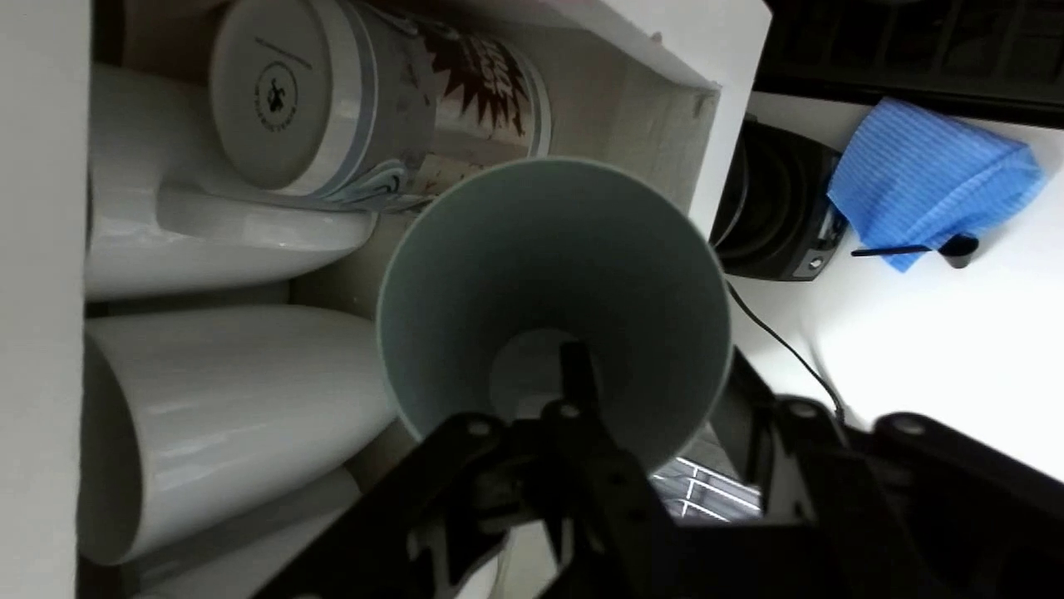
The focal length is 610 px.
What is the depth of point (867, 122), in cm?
63.1
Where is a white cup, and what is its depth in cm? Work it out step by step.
Position in the image: (238, 402)
Edges: (222, 308), (239, 512)
Size in pixels = sqrt((239 - 222)**2 + (512 - 308)**2) = 205 px
Actual size ~ 8.8 cm
Depth = focal length * actual size / size in pixels = 610 * 8.8 / 205 = 26.2 cm
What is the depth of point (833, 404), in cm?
69.1
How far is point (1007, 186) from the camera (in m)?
0.584
